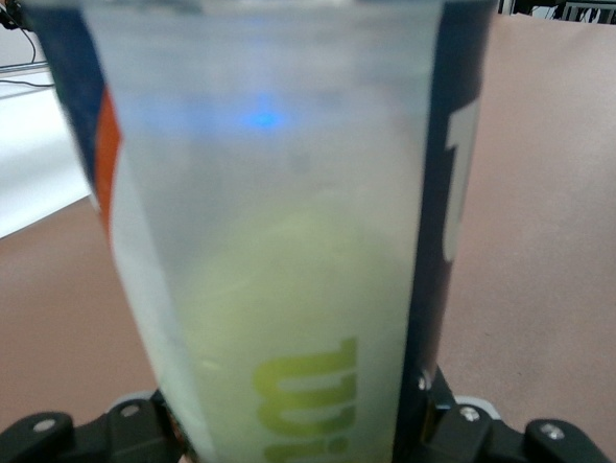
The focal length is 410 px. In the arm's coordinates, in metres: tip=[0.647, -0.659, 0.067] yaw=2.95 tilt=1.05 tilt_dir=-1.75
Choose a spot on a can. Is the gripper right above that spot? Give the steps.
Can: pixel (282, 233)
Going straight down, the gripper lands at: (322, 460)
Error right in the image: about 0.005 m, after correcting for the viewing angle (in raw pixels, the point is left of the landing spot)
Error up in the image: about -0.044 m, after correcting for the viewing angle (in raw pixels, the point is above the landing spot)
Image right, in the arm's axes = (cos(yaw), sin(yaw)) = (cos(2.95), sin(2.95)) = (-0.982, 0.190)
Image up, in the arm's axes = (-sin(yaw), cos(yaw)) = (-0.190, -0.982)
Move = error right * image right + error up * image up = 0.005 * (-0.982, 0.190) + (-0.044) * (-0.190, -0.982) = (0.003, 0.044) m
New position = tip + move = (0.647, -0.659) + (0.003, 0.044) = (0.650, -0.615) m
Distance to move = sqrt(0.003^2 + 0.044^2) = 0.044 m
Lined up (within 0.02 m)? 0.044 >= 0.02, so no
